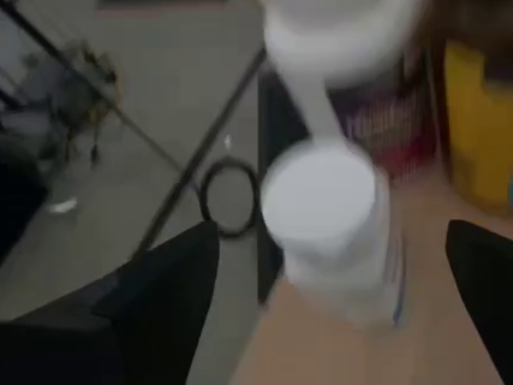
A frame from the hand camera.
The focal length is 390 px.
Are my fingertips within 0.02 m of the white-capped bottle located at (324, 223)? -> Yep.
